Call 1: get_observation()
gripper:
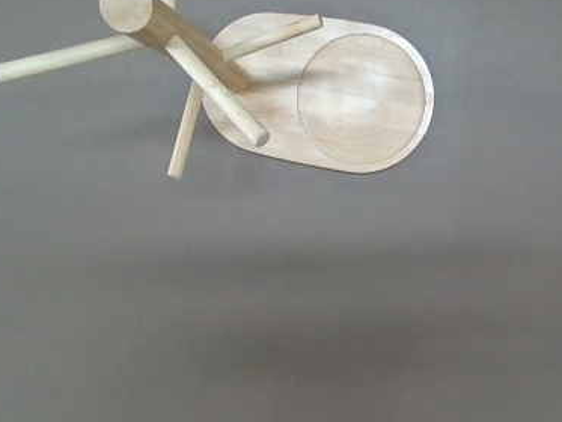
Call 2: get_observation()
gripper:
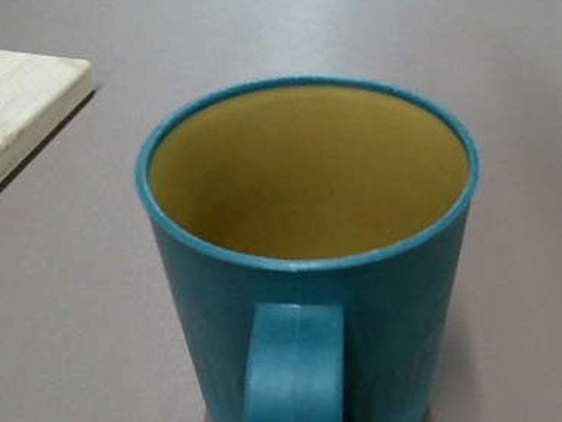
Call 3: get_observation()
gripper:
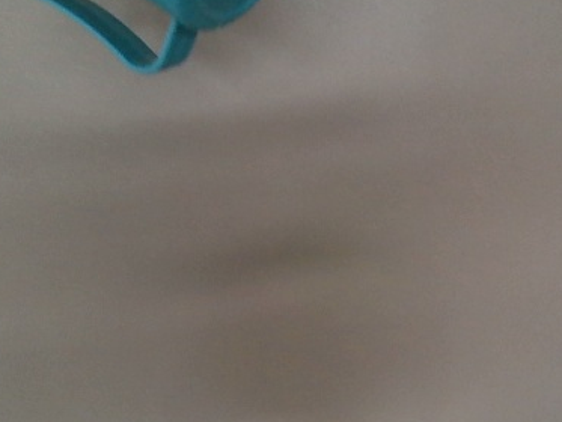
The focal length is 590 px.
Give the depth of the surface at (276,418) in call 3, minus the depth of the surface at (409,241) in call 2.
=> 433 millimeters
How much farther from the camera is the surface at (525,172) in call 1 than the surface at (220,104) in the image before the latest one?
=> 382 millimeters
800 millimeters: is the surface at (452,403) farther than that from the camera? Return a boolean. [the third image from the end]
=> false
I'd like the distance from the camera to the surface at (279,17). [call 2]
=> 513 millimeters
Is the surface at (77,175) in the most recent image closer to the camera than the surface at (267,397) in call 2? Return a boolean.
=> false
